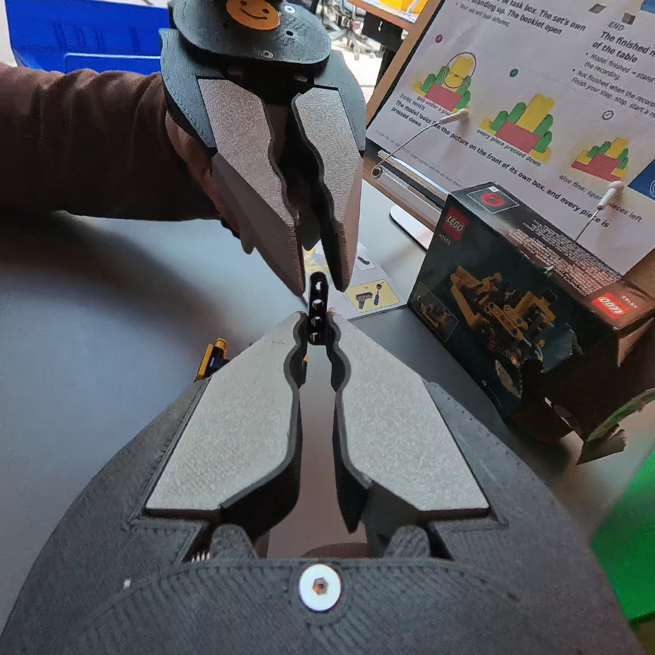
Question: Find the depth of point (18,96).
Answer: 0.249 m

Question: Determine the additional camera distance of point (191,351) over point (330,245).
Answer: 0.117 m

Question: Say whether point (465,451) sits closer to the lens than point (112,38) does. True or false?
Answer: true

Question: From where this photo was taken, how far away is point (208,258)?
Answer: 0.341 m

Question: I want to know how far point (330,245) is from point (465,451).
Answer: 0.098 m

